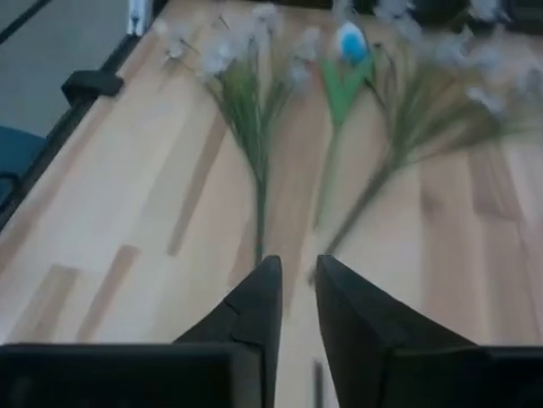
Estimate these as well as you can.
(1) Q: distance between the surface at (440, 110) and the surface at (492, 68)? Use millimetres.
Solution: ~102 millimetres.
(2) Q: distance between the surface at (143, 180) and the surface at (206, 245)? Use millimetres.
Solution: ~86 millimetres.
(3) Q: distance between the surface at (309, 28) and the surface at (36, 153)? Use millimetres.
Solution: ~332 millimetres.
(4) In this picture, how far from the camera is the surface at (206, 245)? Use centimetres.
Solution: ~27.7 centimetres.
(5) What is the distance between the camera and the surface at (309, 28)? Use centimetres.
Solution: ~44.9 centimetres.
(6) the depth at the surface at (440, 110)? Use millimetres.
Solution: ~361 millimetres.
